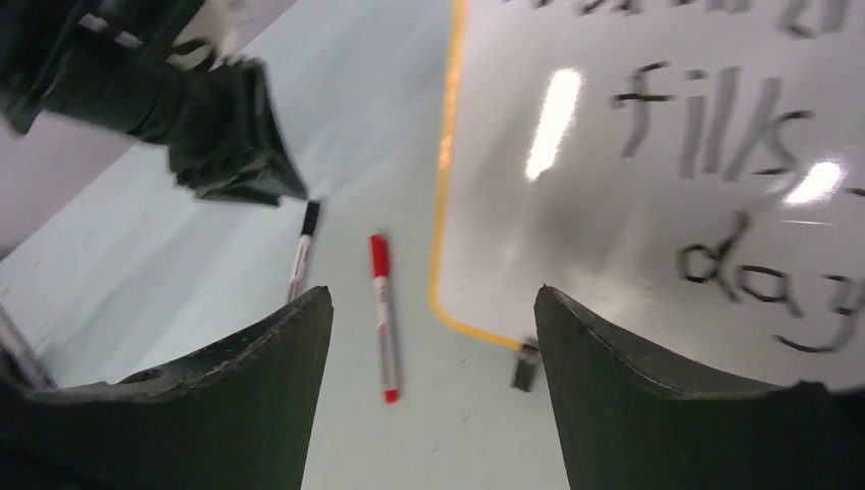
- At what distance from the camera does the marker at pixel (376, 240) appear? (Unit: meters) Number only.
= 0.382
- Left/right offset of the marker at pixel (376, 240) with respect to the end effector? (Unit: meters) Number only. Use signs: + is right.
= -0.051
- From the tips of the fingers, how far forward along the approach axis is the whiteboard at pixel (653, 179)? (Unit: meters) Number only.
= 0.093
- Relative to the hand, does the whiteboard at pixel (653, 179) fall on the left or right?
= right
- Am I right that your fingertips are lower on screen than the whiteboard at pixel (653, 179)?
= yes
